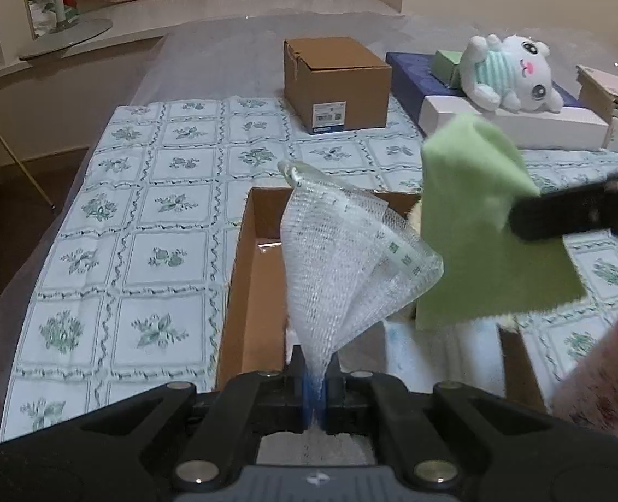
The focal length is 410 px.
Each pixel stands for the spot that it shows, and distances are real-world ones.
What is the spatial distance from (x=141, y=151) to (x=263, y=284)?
0.301m

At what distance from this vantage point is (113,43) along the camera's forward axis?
1.144 m

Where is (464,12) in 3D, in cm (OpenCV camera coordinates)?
(56.5, -88.1, 123.6)

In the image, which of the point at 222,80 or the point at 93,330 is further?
the point at 222,80

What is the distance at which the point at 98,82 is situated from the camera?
48.30 inches

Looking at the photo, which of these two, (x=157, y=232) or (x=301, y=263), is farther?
(x=157, y=232)

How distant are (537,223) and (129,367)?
1.024ft

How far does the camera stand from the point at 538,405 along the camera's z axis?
22.9cm

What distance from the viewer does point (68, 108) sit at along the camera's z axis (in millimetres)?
1266

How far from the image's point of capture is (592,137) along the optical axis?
57.6cm

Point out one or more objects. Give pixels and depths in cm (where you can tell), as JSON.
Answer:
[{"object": "shut carton", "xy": [336, 82], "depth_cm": 53.5}, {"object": "open box", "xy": [246, 303]}, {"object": "plush", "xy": [508, 71], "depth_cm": 51.9}, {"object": "table", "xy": [126, 237], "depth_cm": 41.4}, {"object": "flat white box", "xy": [518, 126], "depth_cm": 55.6}, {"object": "mesh bag", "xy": [349, 259]}]

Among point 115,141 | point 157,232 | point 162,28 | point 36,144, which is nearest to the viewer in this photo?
point 157,232

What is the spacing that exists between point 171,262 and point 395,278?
0.959ft

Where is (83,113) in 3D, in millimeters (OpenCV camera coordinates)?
(-843, -516, 1298)

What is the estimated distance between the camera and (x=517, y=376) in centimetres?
25.6

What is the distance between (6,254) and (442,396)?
147.5 centimetres

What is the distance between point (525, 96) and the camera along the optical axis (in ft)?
1.751

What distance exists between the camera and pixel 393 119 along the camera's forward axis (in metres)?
0.627
